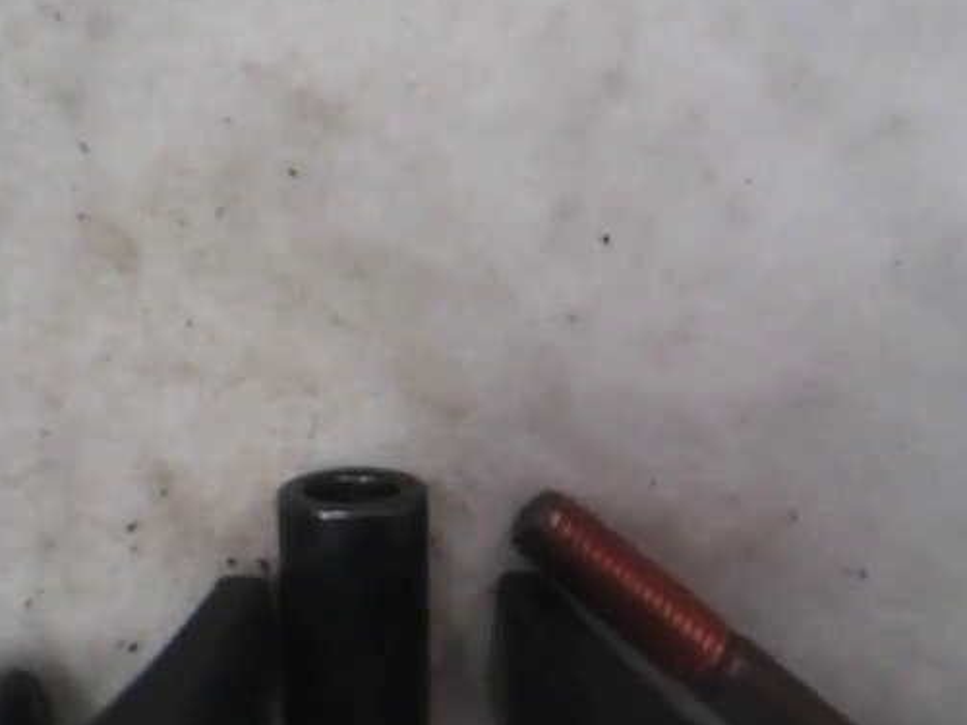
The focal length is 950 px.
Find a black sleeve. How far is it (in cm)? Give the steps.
Location: (351, 629)
Opposite edges: (281, 629), (430, 629)
Apparent size = 430 - 281 = 149 px
Actual size ≈ 1.7 cm
Depth = focal length * actual size / apparent size = 950 * 1.7 / 149 = 10.8 cm
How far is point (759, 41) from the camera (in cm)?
11.0
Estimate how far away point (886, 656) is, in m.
0.124
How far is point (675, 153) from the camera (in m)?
0.113
